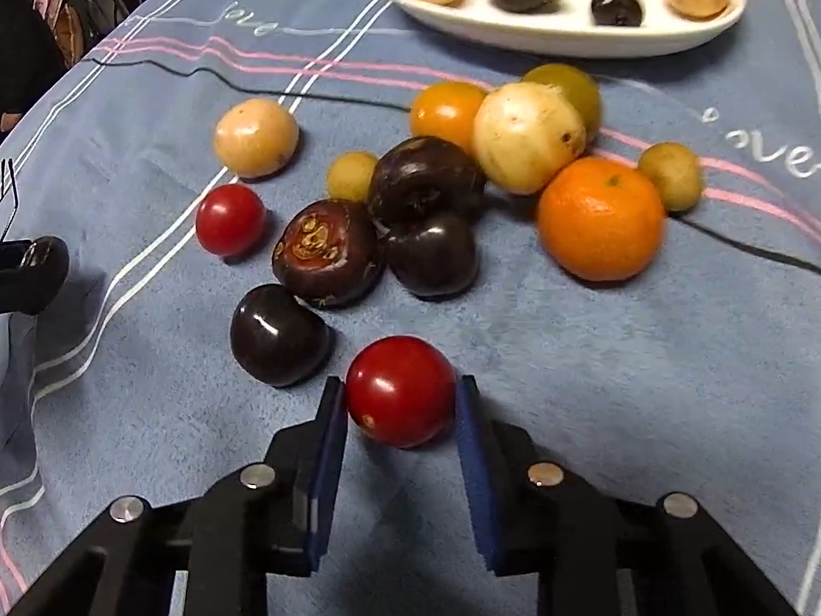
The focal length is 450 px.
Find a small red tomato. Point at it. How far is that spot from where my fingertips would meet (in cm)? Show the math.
Where the fingertips would meet: pixel (407, 400), depth ≈ 12.9 cm
Small red tomato: pixel (400, 389), depth ≈ 11.4 cm
Forward = object depth - fingertip depth = 11.4 - 12.9 = -1.5 cm
Right of the fingertips ≈ -0.2 cm
Down from the fingertips ≈ -0.7 cm
Total distance = √(forward² + right² + down²) = √((-1.5)² + (-0.2)² + (-0.7)²) = 1.7 cm
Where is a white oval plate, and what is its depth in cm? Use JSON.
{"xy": [557, 30], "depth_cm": 17.7}
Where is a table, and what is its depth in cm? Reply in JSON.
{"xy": [631, 458], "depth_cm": 11.4}
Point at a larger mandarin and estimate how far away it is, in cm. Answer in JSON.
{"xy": [599, 219], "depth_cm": 13.0}
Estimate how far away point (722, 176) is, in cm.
15.5
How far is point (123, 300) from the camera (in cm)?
18.7
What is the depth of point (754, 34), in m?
0.195
